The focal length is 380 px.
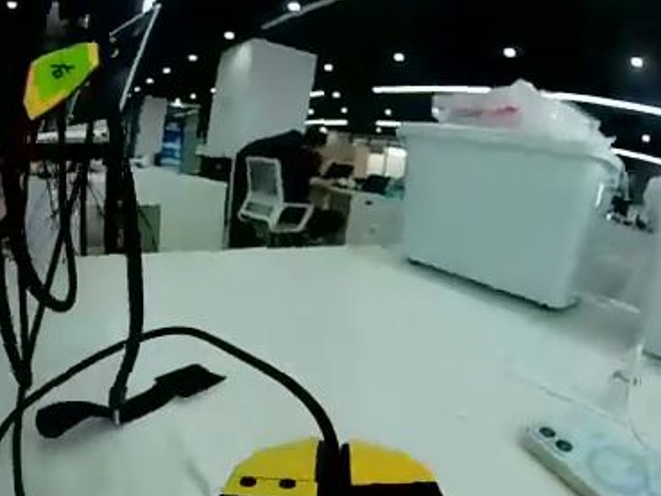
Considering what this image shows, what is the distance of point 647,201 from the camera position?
1.412ft

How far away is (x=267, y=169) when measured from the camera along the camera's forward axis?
3.19 metres

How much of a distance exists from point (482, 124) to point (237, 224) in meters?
3.10

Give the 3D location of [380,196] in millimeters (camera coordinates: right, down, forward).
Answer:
(411, -429, 3081)

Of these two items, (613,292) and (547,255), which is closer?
(547,255)

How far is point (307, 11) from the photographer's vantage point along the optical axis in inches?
150.88

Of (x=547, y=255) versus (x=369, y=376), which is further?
(x=547, y=255)

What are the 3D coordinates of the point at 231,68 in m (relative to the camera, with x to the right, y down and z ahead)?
(-1.394, -2.514, 4.774)

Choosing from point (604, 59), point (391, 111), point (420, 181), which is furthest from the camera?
point (391, 111)

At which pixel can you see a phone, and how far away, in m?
(620, 477), 0.158 m

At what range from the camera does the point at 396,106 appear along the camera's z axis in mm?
5529

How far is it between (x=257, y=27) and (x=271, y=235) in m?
3.17

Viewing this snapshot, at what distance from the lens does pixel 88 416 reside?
182 millimetres

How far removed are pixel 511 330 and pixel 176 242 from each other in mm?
1946

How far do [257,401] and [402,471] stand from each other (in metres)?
0.19

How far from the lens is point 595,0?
2.20 meters

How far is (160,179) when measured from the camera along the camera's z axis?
1.92 metres

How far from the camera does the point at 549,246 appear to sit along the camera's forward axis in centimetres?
54.5

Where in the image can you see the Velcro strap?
(163,391)
